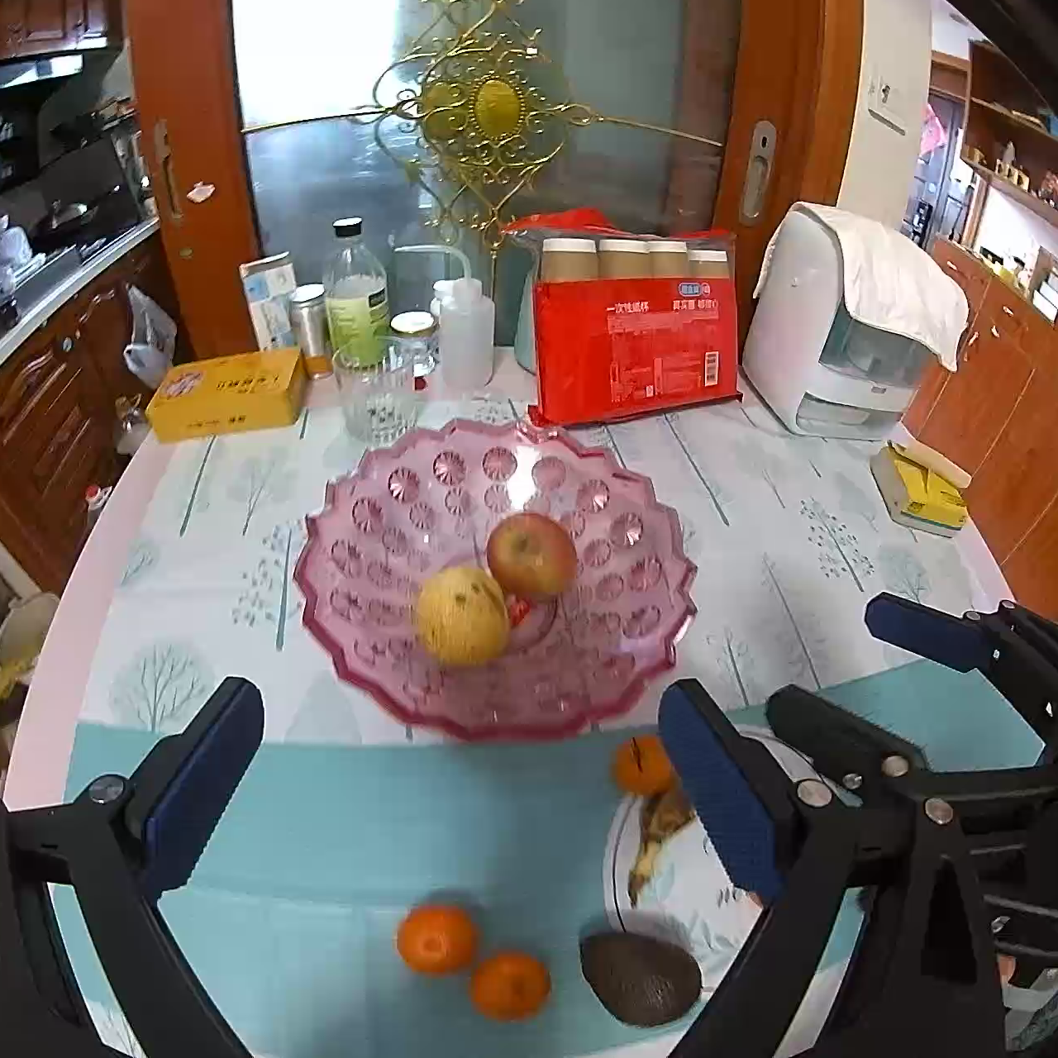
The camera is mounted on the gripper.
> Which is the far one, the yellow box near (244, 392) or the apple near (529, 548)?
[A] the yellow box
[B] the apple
A
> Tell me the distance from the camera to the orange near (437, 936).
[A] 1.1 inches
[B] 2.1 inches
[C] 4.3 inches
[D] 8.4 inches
D
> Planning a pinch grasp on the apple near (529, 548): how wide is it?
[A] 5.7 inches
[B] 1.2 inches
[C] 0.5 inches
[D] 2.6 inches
D
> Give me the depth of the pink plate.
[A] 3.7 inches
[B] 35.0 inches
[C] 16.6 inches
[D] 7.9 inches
C
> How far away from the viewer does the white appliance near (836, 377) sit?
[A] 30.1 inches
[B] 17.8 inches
B
